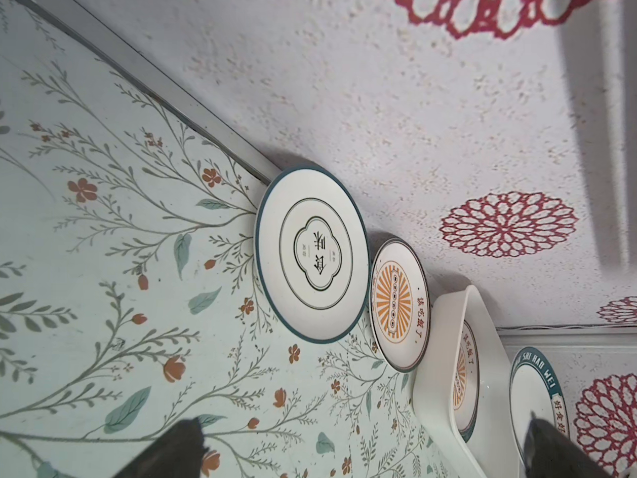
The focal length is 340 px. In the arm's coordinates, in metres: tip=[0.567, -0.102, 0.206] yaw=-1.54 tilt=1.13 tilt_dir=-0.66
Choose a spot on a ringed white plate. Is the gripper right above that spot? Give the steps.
Ringed white plate: pixel (311, 239)
Spot straight below the gripper: (93, 397)
Offset right in the picture ≈ 0.172 m
Offset up in the picture ≈ 0.140 m
Picture right, in the arm's axes = (cos(yaw), sin(yaw)) = (cos(-1.54), sin(-1.54)) = (0.031, -1.000)
Picture up, in the arm's axes = (-sin(yaw), cos(yaw)) = (1.000, 0.031)
Move = offset right * picture right + offset up * picture up = 0.172 * (0.031, -1.000) + 0.140 * (1.000, 0.031) = (0.145, -0.168) m
Goal = tip + move = (0.567, -0.102) + (0.145, -0.168) = (0.712, -0.270) m
Distance to move = sqrt(0.145^2 + (-0.168)^2) = 0.222 m
Lined up (within 0.02 m)? 0.222 >= 0.02, so no
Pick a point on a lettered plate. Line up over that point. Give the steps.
Lettered plate: pixel (399, 285)
Spot straight below the gripper: (93, 397)
Offset right in the picture ≈ 0.362 m
Offset up in the picture ≈ 0.120 m
Picture right, in the arm's axes = (cos(yaw), sin(yaw)) = (cos(-1.54), sin(-1.54)) = (0.031, -1.000)
Picture up, in the arm's axes = (-sin(yaw), cos(yaw)) = (1.000, 0.031)
Move = offset right * picture right + offset up * picture up = 0.362 * (0.031, -1.000) + 0.120 * (1.000, 0.031) = (0.131, -0.358) m
Goal = tip + move = (0.567, -0.102) + (0.131, -0.358) = (0.698, -0.460) m
Distance to move = sqrt(0.131^2 + (-0.358)^2) = 0.381 m
Lined up before moving (within 0.02 m)? 0.381 >= 0.02, so no
